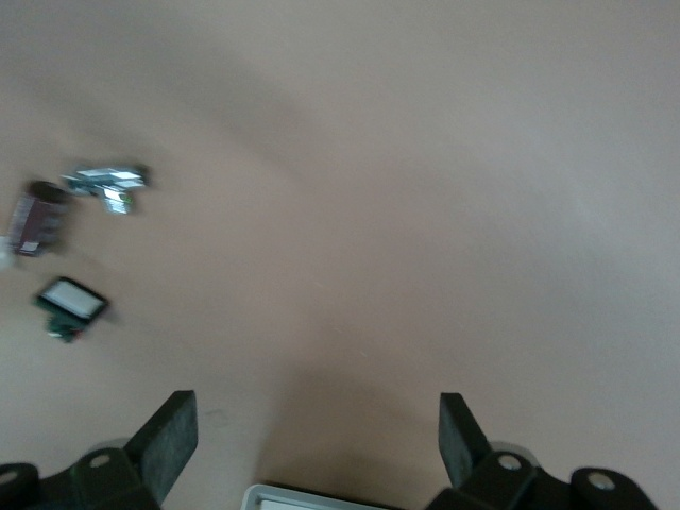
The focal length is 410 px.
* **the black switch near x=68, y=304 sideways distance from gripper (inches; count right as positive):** -9.4
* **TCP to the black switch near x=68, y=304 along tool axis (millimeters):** 205
